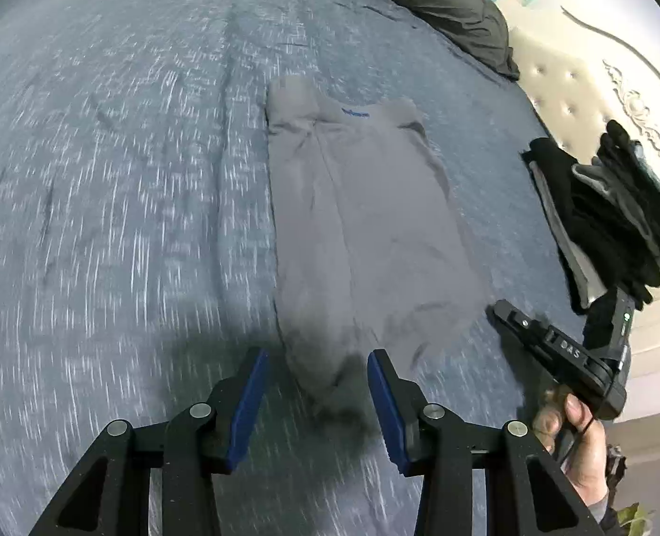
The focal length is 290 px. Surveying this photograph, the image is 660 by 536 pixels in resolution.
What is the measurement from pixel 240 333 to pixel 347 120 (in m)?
0.199

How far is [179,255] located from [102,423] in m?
0.096

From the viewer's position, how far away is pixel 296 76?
0.227m

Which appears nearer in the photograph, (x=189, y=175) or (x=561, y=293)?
(x=189, y=175)

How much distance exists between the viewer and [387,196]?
8.77 inches

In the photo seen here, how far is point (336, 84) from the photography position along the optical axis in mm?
252

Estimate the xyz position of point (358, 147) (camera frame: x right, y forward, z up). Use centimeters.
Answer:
(2.5, 22.8, 10.1)

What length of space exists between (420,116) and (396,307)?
0.255 meters

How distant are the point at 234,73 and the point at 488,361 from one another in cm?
33.3

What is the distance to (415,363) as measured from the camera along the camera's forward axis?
0.605 feet

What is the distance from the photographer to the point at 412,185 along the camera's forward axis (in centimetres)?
24.6

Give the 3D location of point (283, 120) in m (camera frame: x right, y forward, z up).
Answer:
(-0.034, 0.198, 0.111)

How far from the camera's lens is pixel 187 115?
159 mm

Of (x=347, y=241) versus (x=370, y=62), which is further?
(x=370, y=62)

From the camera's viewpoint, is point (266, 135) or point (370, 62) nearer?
point (266, 135)

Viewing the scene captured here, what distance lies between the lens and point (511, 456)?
53 mm

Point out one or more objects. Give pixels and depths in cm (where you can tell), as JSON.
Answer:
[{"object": "tufted headboard", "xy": [566, 92]}, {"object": "grey shirt", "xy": [362, 219], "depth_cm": 20.1}, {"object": "blue patterned bedspread", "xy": [102, 191], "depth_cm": 12.0}]

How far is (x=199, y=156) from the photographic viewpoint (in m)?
0.155
